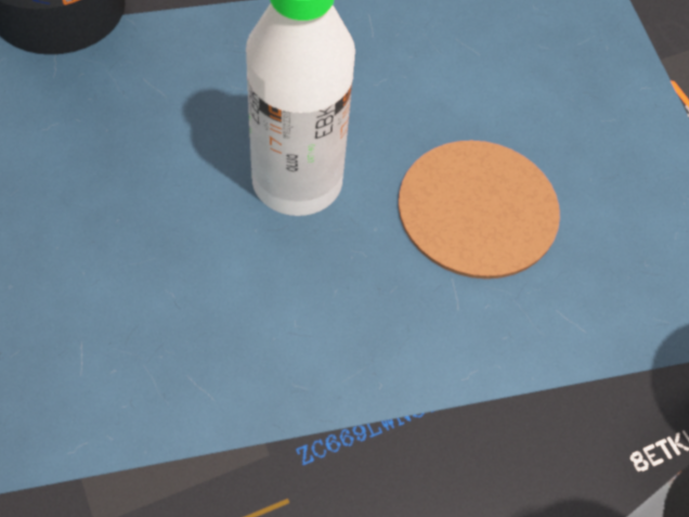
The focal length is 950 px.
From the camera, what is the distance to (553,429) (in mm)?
494

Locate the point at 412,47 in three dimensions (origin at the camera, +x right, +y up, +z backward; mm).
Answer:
(45, 139, -623)

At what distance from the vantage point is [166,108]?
0.585 meters

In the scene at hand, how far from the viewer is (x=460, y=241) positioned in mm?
544

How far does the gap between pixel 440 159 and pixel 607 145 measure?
0.354ft

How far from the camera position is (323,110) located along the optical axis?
47.3 cm

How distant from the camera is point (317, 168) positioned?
515 mm

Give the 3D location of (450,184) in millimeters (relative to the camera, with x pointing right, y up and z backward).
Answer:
(63, 44, -564)

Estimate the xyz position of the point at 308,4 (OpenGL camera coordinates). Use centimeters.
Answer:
(-1.6, 11.4, -42.4)

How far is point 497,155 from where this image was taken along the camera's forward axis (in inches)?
22.70

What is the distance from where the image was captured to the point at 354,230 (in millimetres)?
548

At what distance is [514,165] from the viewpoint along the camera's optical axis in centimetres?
57.4

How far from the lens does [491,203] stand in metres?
0.559
